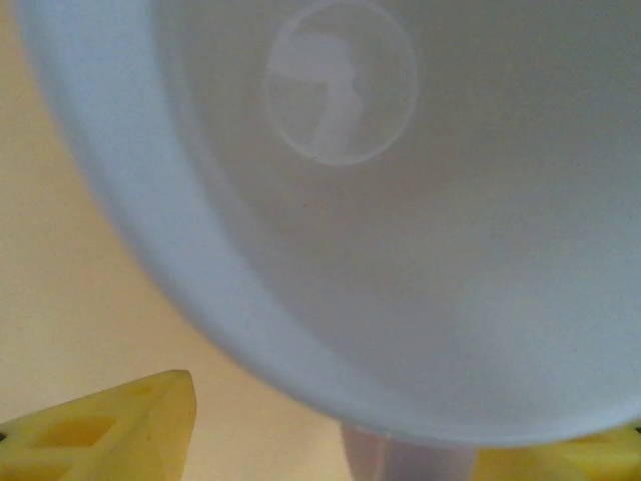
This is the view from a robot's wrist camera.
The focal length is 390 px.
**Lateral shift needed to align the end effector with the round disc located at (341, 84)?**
0.008 meters to the right.

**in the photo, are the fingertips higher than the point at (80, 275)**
No.

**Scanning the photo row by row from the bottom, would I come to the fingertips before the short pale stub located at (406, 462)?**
No.

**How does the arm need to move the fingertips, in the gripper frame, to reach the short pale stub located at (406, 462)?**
0.039 meters to the right, 0.090 meters down, 0.043 meters forward.

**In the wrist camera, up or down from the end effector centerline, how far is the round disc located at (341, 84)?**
0.063 meters up.

